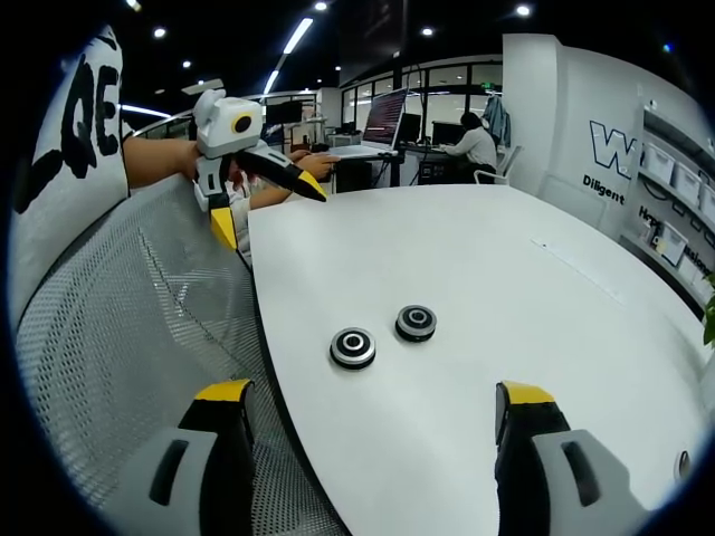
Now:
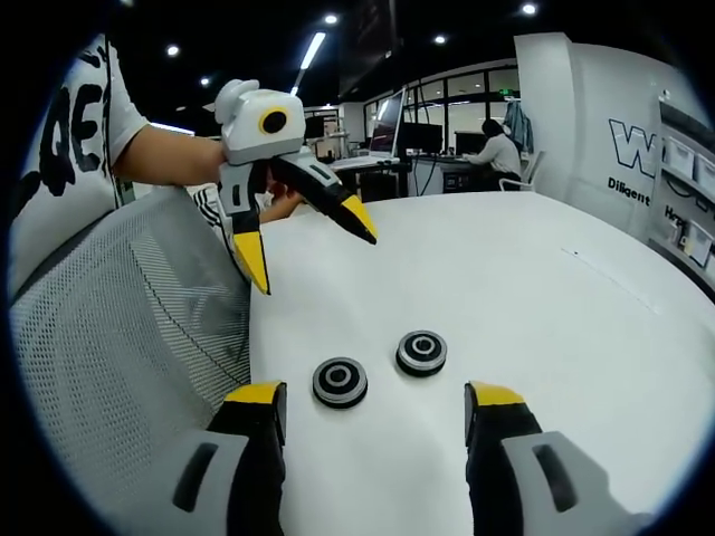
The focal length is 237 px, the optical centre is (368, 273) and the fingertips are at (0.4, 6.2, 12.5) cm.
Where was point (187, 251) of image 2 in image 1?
[193, 237]
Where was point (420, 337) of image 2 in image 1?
[415, 310]
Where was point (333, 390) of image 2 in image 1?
[350, 353]
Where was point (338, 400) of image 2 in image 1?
[354, 361]
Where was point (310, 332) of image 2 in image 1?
[307, 304]
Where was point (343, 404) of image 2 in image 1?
[358, 365]
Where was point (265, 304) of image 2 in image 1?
[267, 284]
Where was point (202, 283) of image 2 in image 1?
[209, 266]
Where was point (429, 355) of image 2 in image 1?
[422, 324]
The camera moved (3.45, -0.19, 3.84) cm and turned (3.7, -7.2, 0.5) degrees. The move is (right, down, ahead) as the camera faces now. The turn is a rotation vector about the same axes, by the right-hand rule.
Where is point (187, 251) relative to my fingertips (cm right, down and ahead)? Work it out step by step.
Same point in image 1: (193, 237)
Lens distortion: too large to triangulate
Depth by eye ≈ 22.3 cm
Right of the camera ≈ -21.8 cm
Down from the camera ≈ -2.6 cm
From the fingertips = (right, down, depth) - fingertips = (-21.8, -2.6, 22.3) - (0.4, 6.2, 12.5) = (-22.2, -8.8, 9.8) cm
Between the fingers? no
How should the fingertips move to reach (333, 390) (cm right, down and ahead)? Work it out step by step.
Same point in image 1: (350, 353)
Lens distortion: small
With the camera's turn undone = (350, 353) rotated by (-3.7, 7.2, -0.5) degrees = (381, 370)
Shift in x = 381 - 333 = 48 px
Pixels from centre = 381 - 368 = 13 px
Depth = (focal length × move right - pixels from centre × move ahead) / shift = (237 × 3.45 - 13 × 3.84) / 48 = (817.65 - 49.92) / 48 = 767.73 / 48 = 16.0 cm
Right of the camera ≈ -2.6 cm
Down from the camera ≈ 8.7 cm
From the fingertips = (right, down, depth) - fingertips = (-2.6, 8.7, 16.0) - (0.4, 6.2, 12.5) = (-3.0, 2.5, 3.5) cm
Between the fingers? no
